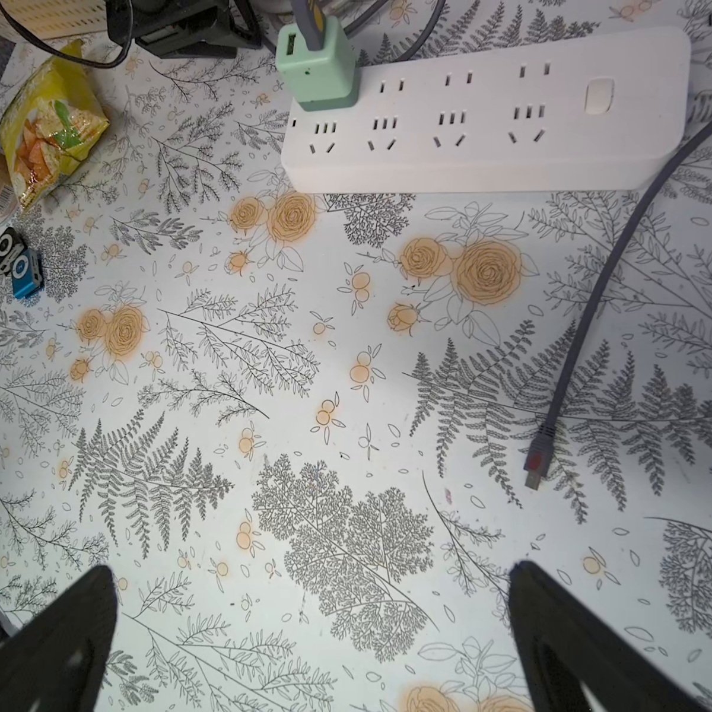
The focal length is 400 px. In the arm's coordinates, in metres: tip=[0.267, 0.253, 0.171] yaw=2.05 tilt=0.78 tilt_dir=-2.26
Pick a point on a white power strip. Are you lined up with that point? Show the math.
White power strip: at (565, 114)
Going straight down, the gripper lands at: (406, 512)
Gap right in the image ~ 0.102 m
Gap up in the image ~ 0.203 m
Image right, in the arm's axes = (cos(yaw), sin(yaw)) = (cos(2.05), sin(2.05)) = (-0.461, 0.887)
Image up, in the arm's axes = (-sin(yaw), cos(yaw)) = (-0.887, -0.461)
Move = gap right * image right + gap up * image up = 0.102 * (-0.461, 0.887) + 0.203 * (-0.887, -0.461) = (-0.227, -0.003) m
Target = tip + move = (0.267, 0.253) + (-0.227, -0.003) = (0.040, 0.250) m
Distance to move = sqrt((-0.227)**2 + (-0.003)**2) = 0.227 m
Lined up (within 0.02 m)? 0.227 >= 0.02, so no
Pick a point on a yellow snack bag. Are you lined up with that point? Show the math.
Yellow snack bag: at (51, 127)
Going straight down, the gripper lands at: (406, 512)
Gap right in the image ~ -0.305 m
Gap up in the image ~ 0.309 m
Image right, in the arm's axes = (cos(yaw), sin(yaw)) = (cos(2.05), sin(2.05)) = (-0.461, 0.887)
Image up, in the arm's axes = (-sin(yaw), cos(yaw)) = (-0.887, -0.461)
Move = gap right * image right + gap up * image up = -0.305 * (-0.461, 0.887) + 0.309 * (-0.887, -0.461) = (-0.133, -0.413) m
Target = tip + move = (0.267, 0.253) + (-0.133, -0.413) = (0.134, -0.160) m
Distance to move = sqrt((-0.133)**2 + (-0.413)**2) = 0.434 m
Lined up (within 0.02 m)? 0.434 >= 0.02, so no
